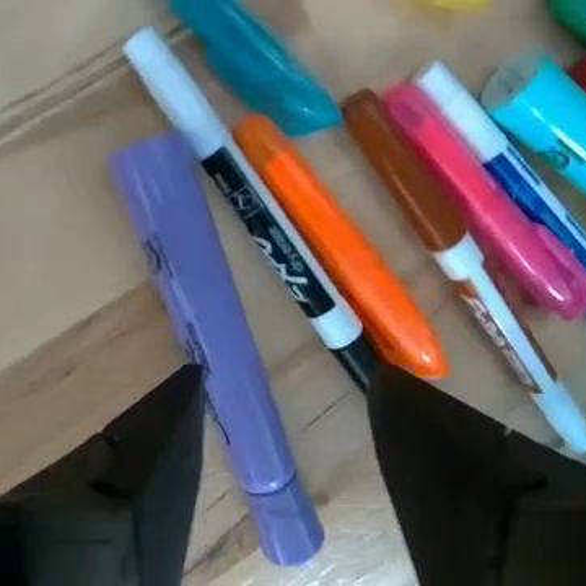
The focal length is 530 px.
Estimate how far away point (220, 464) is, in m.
0.146
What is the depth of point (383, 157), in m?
0.133
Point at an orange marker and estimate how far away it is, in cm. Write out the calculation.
Position in the image: (397, 324)
Edges: (253, 116), (433, 379)
Size in the image = sqrt((433 - 253)**2 + (379 - 116)**2) = 319 px
Actual size ~ 8.4 cm
Distance from the camera = focal length * actual size / size in the image = 530 * 8.4 / 319 = 14.0 cm
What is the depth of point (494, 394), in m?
0.165
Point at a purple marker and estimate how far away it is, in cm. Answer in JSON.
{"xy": [155, 165], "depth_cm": 11.2}
